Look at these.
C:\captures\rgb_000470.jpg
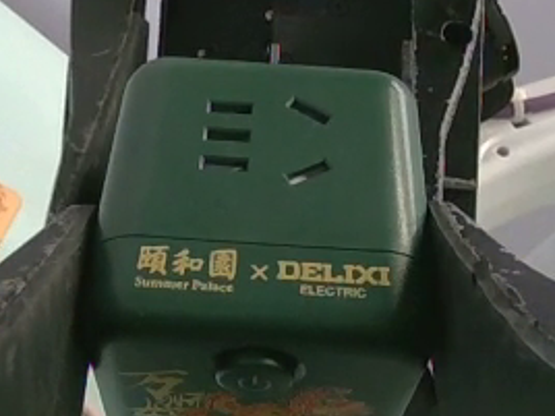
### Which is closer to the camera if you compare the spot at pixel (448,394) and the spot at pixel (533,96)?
The spot at pixel (448,394)

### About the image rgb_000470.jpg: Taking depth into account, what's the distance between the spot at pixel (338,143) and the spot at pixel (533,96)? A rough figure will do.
292 mm

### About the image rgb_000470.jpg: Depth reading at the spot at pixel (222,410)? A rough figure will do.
146 mm

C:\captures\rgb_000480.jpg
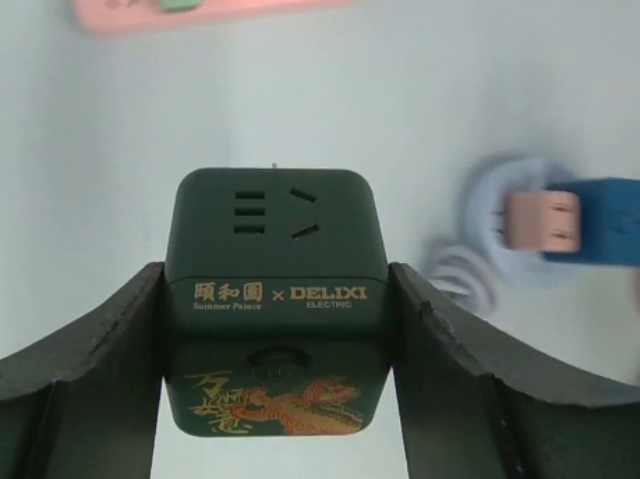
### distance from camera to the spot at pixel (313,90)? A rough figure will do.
394 mm

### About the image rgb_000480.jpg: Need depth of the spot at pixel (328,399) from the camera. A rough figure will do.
136 mm

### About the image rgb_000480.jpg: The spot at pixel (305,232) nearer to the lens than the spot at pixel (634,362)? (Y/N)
Y

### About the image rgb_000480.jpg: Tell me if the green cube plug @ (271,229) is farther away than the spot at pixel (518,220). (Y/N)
N

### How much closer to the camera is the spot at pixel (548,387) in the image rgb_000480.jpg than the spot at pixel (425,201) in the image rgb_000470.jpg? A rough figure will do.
70 mm

